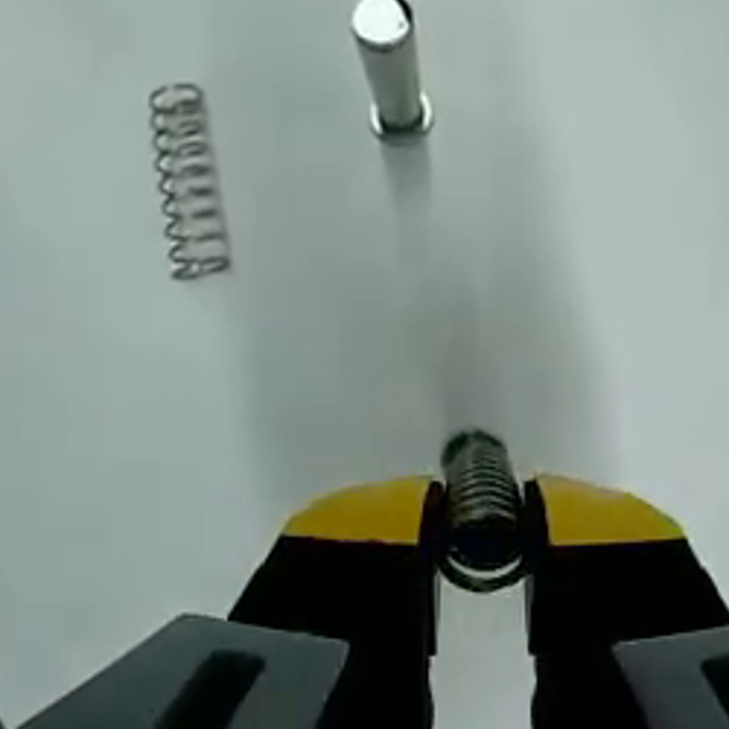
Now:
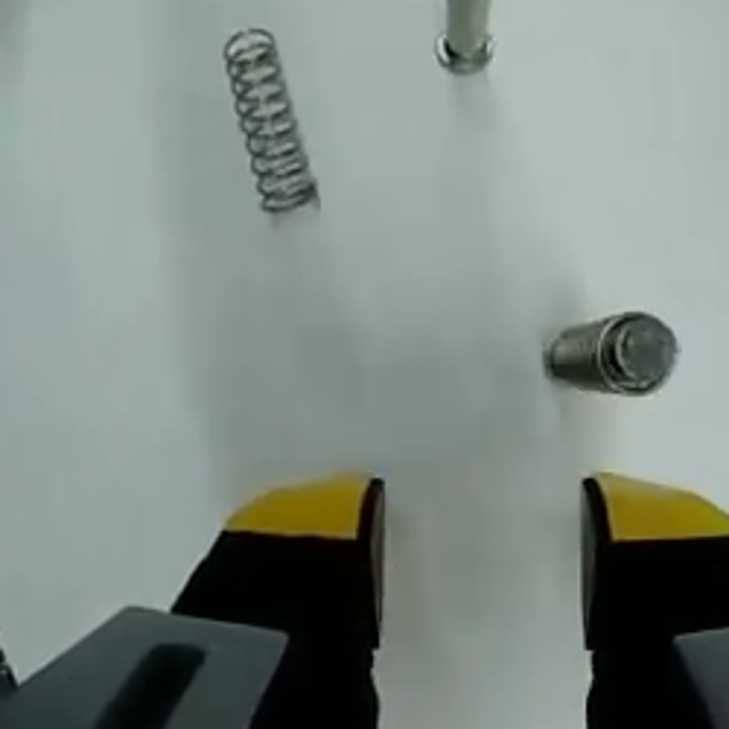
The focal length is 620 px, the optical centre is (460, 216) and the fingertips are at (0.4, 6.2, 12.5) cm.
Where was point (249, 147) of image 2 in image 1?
[166, 209]
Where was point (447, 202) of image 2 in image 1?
[364, 287]
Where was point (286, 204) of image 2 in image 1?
[201, 270]
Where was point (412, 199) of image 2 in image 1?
[328, 280]
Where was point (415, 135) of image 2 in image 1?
[341, 207]
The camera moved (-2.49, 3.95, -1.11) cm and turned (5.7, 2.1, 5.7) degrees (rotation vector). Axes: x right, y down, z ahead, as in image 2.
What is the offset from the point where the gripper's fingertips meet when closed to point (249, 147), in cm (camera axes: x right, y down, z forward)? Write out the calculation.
Match in image 1: (166, 209)
Lens distortion: significant, but it mostly cancels in the depth
Without the rotation = (166, 209) rotated by (-5.7, -2.1, -5.7) degrees = (140, 302)
Parallax in y = 302 − 147 = 155 px
Pixels from centre = 302 − 216 = 86 px
Depth = (focal length × move down − pixels from centre × move ahead) ÷ parallax = (620 × 3.95 − 86 × (-1.11)) ÷ 155 = (2449 − (-95.46)) ÷ 155 = 2544.46 ÷ 155 = 16.4 cm
Right of the camera ≈ -5.9 cm
Down from the camera ≈ -1.9 cm
Offset = (right, down, depth) − fingertips = (-5.9, -1.9, 16.4) − (0.4, 6.2, 12.5) = (-6.3, -8.1, 3.9) cm
Between the fingers? no
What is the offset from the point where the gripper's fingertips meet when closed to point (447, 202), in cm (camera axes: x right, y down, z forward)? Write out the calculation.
Match in image 1: (364, 287)
Lens distortion: small
Without the rotation = (364, 287) rotated by (-5.7, -2.1, -5.7) degrees = (350, 362)
Parallax in y = 362 − 202 = 160 px
Pixels from centre = 362 − 216 = 146 px
Depth = (focal length × move down − pixels from centre × move ahead) ÷ parallax = (620 × 3.95 − 146 × (-1.11)) ÷ 160 = (2449 − (-162.06)) ÷ 160 = 2611.06 ÷ 160 = 16.3 cm
Right of the camera = (x − centre x) × depth ÷ focal length = (447 − 460) × 16.3 ÷ 620 = -0.3 cm
Down from the camera = (y − centre y) × depth ÷ focal length = (202 − 216) × 16.3 ÷ 620 = -0.4 cm
Offset = (right, down, depth) − fingertips = (-0.3, -0.4, 16.3) − (0.4, 6.2, 12.5) = (-0.7, -6.6, 3.8) cm
Between the fingers? no
